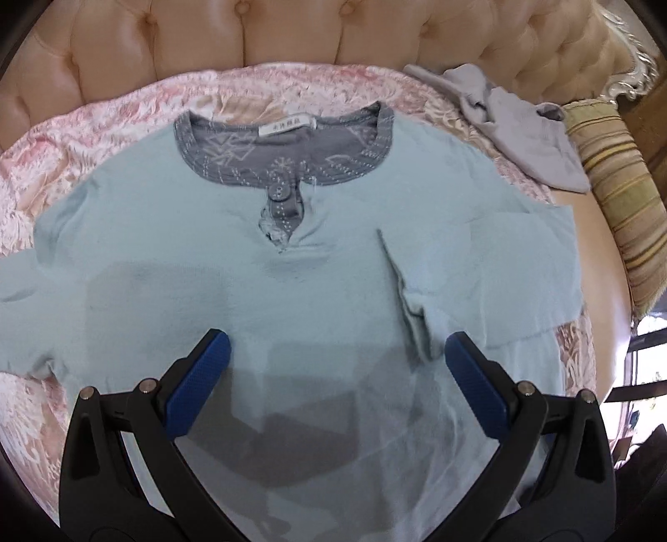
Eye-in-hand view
Prompt: Is the camera closer to the spot at pixel column 217, row 210 than to the small white rectangular woven label @ column 286, row 123? Yes or no?
Response: yes

Prompt: Can you tell if the spot at pixel column 146, row 164 is closer to the camera than the spot at pixel column 370, row 75? Yes or no?
Response: yes

Prompt: How much is the distance from the small white rectangular woven label @ column 286, row 123 to the pale blue long-sleeved cotton shirt @ column 292, row 291? Answer in mm.
Response: 120 mm

Prompt: How far is the spot at pixel column 269, row 193 away from the spot at pixel column 349, row 430? Answer in mm.
Response: 130 mm

Prompt: Order the spot at pixel column 389, row 471 and the spot at pixel column 269, row 193 by distance to the camera: which is closest?
Response: the spot at pixel column 389, row 471

Prompt: is the camera less than 50 mm away from the pale blue long-sleeved cotton shirt @ column 292, row 291
Yes or no?
Response: no

